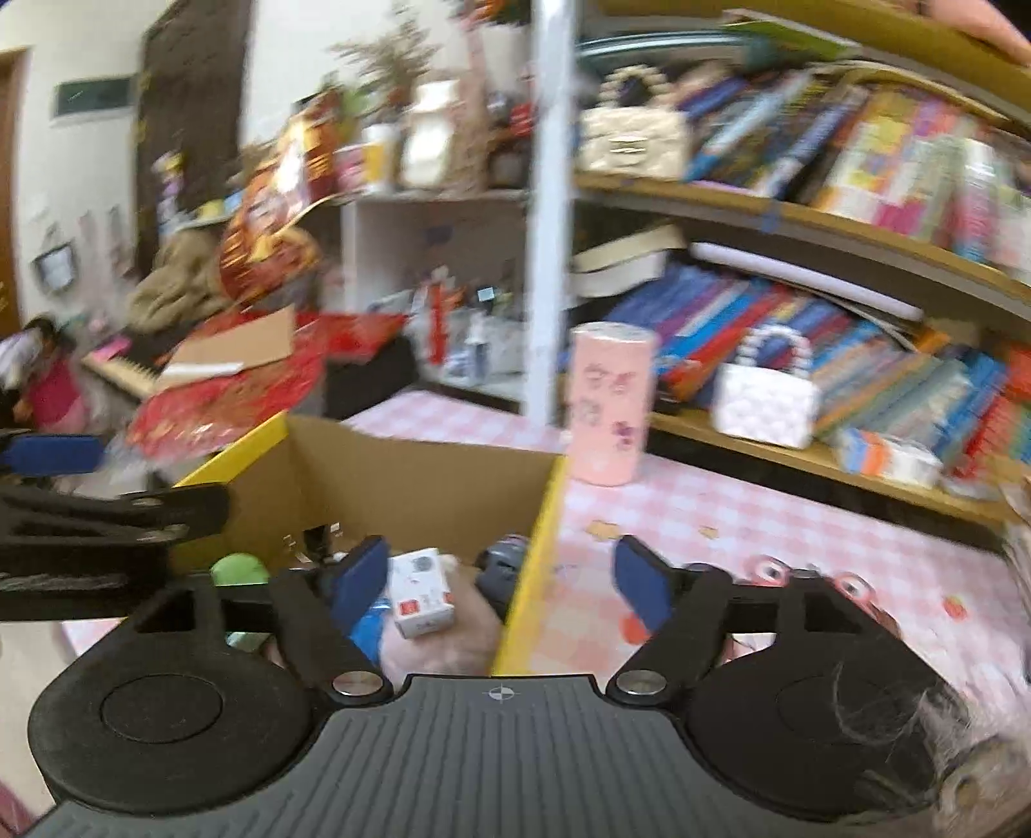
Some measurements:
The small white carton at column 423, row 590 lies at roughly 246 mm from the camera.
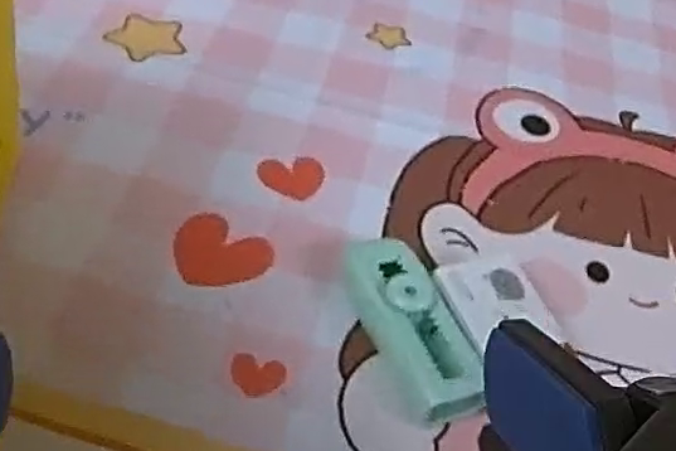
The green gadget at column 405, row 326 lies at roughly 277 mm from the camera.
